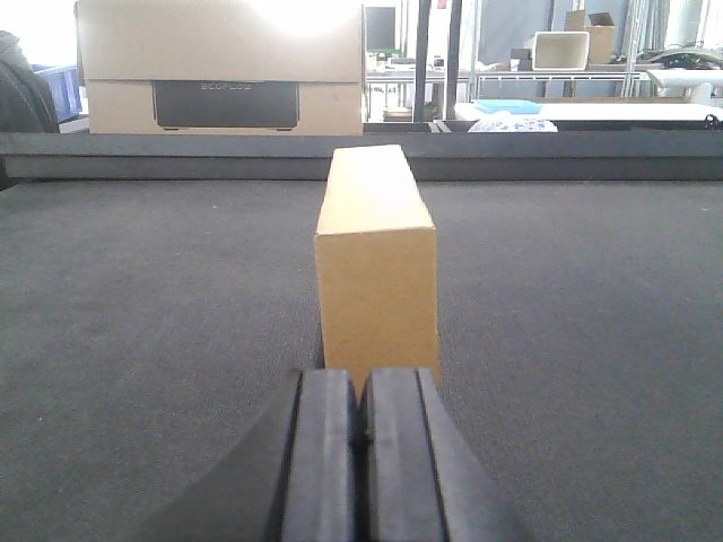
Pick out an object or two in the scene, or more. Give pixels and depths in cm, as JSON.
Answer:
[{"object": "dark panel", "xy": [227, 105], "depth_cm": 96.2}, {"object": "package", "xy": [375, 265], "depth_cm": 24.9}]

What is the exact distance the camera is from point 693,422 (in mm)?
355

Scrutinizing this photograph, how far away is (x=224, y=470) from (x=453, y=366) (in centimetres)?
35.2

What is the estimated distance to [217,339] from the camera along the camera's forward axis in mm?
460

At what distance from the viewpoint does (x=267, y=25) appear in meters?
0.922

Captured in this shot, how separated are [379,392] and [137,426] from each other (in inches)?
12.11

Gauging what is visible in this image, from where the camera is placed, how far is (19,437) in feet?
1.150

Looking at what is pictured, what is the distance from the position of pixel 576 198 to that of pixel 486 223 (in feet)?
0.676

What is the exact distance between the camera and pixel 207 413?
0.371 meters

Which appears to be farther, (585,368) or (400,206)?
(585,368)

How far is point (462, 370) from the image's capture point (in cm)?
41.2

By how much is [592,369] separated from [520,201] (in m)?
0.466

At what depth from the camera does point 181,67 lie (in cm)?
94.3

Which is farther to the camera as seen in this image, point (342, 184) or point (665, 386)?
point (665, 386)

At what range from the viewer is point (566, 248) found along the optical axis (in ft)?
2.145

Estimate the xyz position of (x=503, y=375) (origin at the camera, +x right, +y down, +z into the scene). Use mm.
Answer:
(111, 93, 407)

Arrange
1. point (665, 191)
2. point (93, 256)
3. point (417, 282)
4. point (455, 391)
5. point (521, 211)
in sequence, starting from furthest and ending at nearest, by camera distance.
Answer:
point (665, 191) > point (521, 211) > point (93, 256) > point (455, 391) > point (417, 282)

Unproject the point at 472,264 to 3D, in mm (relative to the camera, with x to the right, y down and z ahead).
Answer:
(133, 19, 610)
